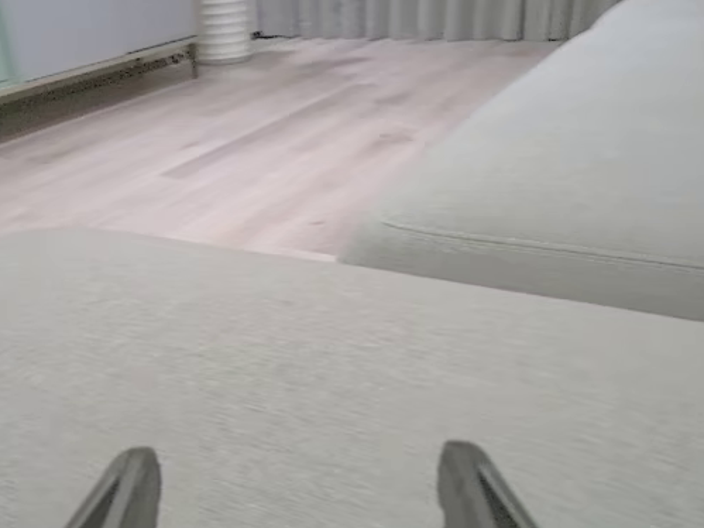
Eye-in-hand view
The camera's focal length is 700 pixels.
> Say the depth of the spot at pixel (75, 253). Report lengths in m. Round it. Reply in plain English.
The picture puts the spot at pixel (75, 253) at a depth of 0.5 metres.
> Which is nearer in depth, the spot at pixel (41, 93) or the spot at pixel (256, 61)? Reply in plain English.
Between the spot at pixel (41, 93) and the spot at pixel (256, 61), the one closer to the camera is the spot at pixel (41, 93).
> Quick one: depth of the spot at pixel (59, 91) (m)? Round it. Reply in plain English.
The distance from the camera to the spot at pixel (59, 91) is 2.9 metres.
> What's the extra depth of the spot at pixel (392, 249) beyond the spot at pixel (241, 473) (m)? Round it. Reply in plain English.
The offset in depth of the spot at pixel (392, 249) relative to the spot at pixel (241, 473) is 0.4 metres.
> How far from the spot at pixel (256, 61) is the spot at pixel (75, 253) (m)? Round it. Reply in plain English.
A string stretched from the spot at pixel (75, 253) to the spot at pixel (256, 61) would measure 3.2 metres.
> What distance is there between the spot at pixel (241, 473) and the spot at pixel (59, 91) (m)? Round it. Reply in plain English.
The vector from the spot at pixel (241, 473) to the spot at pixel (59, 91) has a length of 3.0 metres.
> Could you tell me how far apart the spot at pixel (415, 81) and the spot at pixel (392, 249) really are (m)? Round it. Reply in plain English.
Going straight from the spot at pixel (415, 81) to the spot at pixel (392, 249) covers 2.4 metres.
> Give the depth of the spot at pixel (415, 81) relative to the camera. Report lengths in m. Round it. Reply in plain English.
The spot at pixel (415, 81) has a depth from the camera of 2.9 metres.
